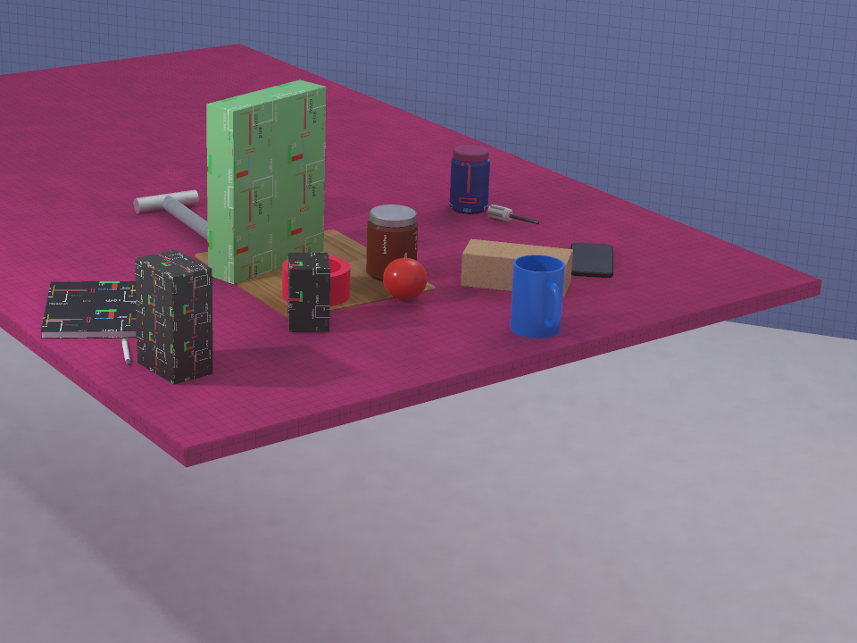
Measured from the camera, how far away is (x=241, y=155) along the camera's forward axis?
287.9cm

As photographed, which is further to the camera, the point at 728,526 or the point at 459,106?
the point at 459,106

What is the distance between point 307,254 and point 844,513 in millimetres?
1876

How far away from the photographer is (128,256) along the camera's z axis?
3049mm

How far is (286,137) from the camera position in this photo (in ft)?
9.670

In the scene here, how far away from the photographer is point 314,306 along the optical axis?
9.052ft

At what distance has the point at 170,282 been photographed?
2.535 meters

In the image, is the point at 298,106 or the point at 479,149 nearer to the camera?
the point at 298,106

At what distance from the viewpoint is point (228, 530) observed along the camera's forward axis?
13.272ft

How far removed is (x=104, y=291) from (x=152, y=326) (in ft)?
0.983

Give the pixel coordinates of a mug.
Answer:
[536, 296]

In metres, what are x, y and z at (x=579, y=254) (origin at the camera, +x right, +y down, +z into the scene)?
(0.248, -0.109, 3.108)

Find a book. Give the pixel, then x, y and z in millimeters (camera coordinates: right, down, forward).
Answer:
[90,310], at (-499, -16, 2798)

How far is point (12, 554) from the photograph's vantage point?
3.916 meters

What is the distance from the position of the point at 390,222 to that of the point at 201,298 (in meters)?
0.460

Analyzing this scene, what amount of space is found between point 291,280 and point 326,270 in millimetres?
53

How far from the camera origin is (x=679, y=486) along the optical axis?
4.313 metres

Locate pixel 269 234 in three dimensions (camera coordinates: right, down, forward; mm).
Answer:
(-250, -137, 2977)
